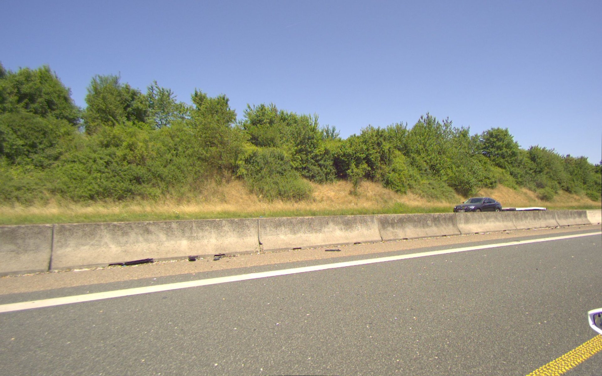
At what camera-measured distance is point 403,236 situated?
9.92 metres

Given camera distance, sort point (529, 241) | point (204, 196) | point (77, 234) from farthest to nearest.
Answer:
point (204, 196)
point (529, 241)
point (77, 234)

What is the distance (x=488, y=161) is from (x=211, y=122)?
2410 inches

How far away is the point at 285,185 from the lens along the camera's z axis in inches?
1268

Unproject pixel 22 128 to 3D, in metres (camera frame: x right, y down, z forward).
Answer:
(-21.67, -4.60, 23.80)

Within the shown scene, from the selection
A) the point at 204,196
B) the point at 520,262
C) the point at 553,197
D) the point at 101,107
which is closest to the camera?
the point at 520,262

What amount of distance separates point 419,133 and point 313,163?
23321 mm

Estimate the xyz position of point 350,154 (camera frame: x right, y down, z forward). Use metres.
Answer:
(6.08, -4.45, 39.94)

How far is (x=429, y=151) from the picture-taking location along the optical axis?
5143cm

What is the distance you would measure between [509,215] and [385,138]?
133ft

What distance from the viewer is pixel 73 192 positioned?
2273 cm

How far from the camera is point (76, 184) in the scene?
76.9 ft

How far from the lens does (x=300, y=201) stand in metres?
31.8

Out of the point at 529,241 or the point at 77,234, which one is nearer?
the point at 77,234

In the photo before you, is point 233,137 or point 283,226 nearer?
point 283,226

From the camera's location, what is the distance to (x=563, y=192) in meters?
72.1

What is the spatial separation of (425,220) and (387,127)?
142 ft

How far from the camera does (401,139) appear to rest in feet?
160

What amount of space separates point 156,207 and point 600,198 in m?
101

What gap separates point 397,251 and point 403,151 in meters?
45.1

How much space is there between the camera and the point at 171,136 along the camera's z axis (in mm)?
29980

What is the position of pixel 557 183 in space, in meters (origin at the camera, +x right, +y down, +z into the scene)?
(57.83, -1.47, 70.30)

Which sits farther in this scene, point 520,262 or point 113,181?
point 113,181
